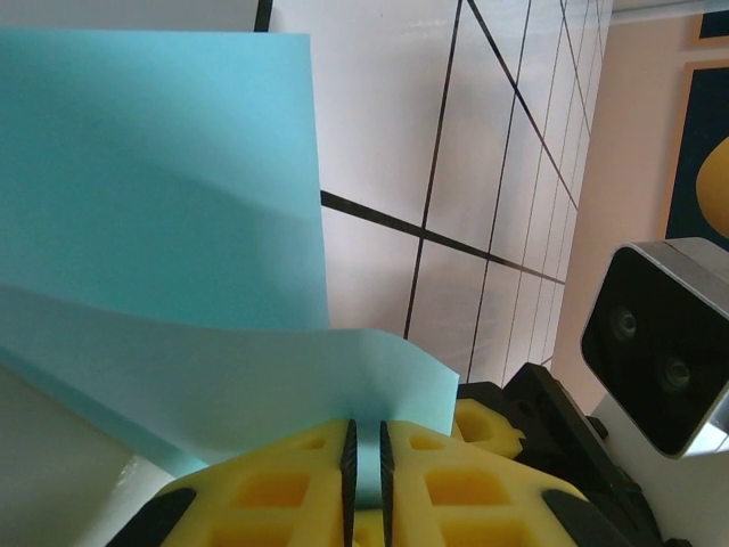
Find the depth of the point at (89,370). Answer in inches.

Roughly 2.9 in.

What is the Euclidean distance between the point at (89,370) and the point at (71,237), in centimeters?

The distance is about 2.2 cm.

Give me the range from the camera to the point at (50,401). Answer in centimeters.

About 7.0 cm.

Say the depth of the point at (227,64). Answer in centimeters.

Approximately 8.7 cm.

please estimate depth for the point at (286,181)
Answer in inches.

I'd say 4.2 in.

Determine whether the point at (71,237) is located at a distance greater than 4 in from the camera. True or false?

false

